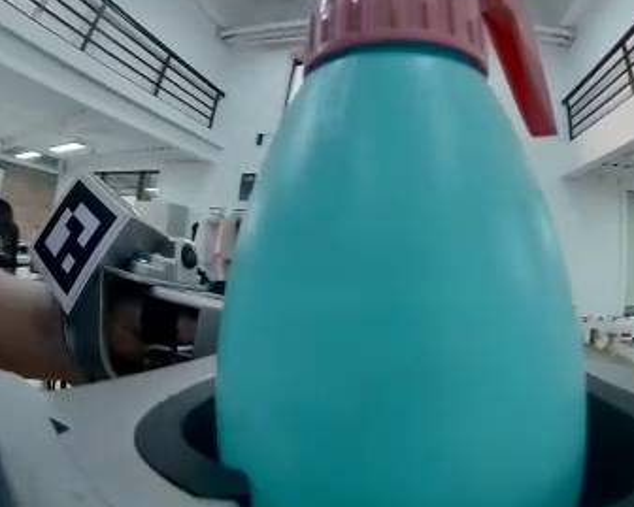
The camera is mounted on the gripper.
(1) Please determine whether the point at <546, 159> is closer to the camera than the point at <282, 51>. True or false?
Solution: true
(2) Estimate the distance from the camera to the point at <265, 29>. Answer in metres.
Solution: approximately 3.82 meters
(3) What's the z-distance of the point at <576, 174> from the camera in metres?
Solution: approximately 2.54 meters
